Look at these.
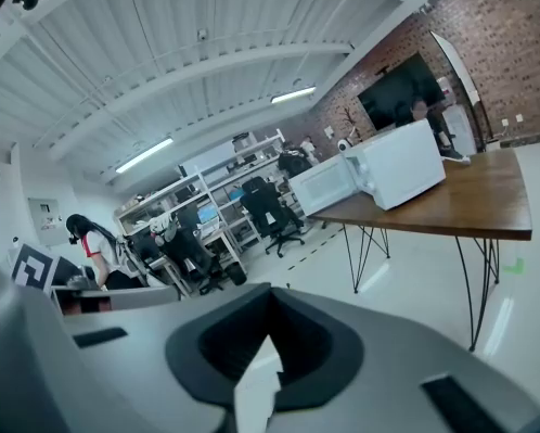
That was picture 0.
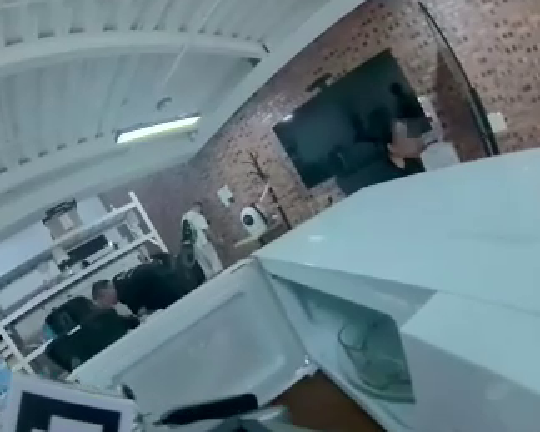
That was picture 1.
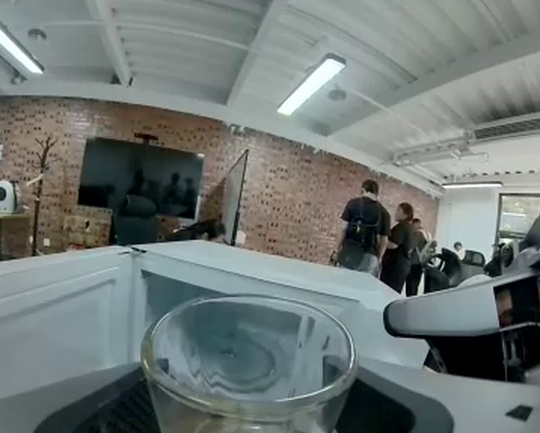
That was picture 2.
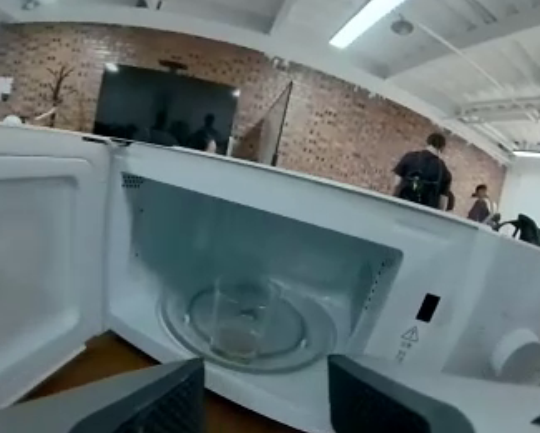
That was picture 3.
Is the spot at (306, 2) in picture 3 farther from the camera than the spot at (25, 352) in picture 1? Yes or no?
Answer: yes
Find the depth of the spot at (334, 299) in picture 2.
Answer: roughly 27 centimetres
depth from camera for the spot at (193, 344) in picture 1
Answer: roughly 34 centimetres
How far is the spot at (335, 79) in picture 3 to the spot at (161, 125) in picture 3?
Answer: roughly 237 centimetres
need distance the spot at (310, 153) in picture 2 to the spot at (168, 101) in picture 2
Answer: roughly 233 centimetres
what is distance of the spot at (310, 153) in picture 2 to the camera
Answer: roughly 377 centimetres
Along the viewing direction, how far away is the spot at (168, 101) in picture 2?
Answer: roughly 291 centimetres
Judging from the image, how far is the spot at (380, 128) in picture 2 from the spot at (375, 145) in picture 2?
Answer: roughly 64 centimetres
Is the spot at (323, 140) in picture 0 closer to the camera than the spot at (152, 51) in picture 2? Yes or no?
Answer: no
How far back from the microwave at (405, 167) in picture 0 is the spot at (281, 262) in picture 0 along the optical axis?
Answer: roughly 178 centimetres
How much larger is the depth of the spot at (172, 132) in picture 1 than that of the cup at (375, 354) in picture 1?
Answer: roughly 361 centimetres
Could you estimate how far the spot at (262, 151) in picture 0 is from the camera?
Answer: roughly 354 centimetres
